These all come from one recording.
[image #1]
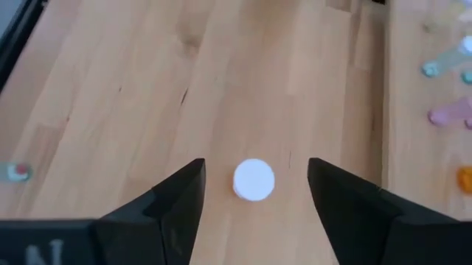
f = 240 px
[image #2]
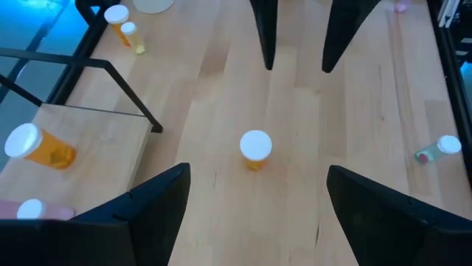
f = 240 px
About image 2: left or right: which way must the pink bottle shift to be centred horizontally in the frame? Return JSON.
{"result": "right"}
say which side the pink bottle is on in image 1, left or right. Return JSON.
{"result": "right"}
